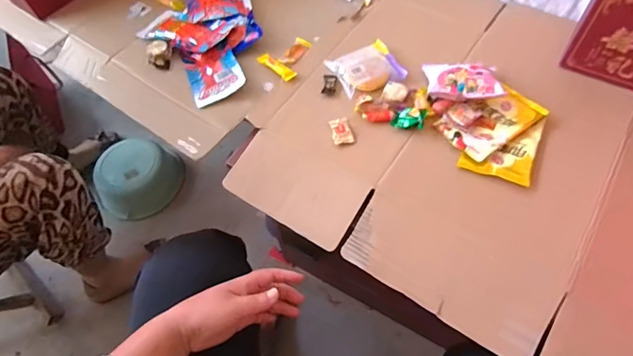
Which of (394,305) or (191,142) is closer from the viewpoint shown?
(191,142)

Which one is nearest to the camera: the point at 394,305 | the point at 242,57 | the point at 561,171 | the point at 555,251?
the point at 555,251

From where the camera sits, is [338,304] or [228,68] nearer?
[228,68]

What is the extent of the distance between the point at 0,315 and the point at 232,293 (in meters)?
0.805

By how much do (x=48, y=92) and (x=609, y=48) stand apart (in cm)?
145.4

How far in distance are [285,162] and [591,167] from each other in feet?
1.483

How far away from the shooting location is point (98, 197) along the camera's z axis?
1.136 m

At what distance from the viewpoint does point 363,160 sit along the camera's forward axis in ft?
2.126

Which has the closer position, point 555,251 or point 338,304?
point 555,251

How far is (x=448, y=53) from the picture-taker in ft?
2.497

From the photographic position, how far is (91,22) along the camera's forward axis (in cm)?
88.1

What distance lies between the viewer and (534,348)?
1.651 feet

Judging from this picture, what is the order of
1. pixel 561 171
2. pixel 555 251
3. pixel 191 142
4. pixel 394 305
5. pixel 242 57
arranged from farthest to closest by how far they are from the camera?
pixel 394 305, pixel 242 57, pixel 191 142, pixel 561 171, pixel 555 251

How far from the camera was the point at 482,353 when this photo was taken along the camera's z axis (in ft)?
1.710

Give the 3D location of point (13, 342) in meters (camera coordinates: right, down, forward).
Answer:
(-0.703, 0.382, 0.970)

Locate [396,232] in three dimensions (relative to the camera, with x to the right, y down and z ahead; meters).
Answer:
(0.113, 0.077, 0.592)

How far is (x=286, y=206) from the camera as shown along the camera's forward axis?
2.102ft

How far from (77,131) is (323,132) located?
1.002 m

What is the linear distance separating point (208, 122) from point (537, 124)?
20.91 inches

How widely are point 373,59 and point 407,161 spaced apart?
205mm

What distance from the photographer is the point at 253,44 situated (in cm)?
79.6

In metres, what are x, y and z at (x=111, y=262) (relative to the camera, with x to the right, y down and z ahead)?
(-0.468, 0.192, 0.955)

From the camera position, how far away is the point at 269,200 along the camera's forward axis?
2.126ft
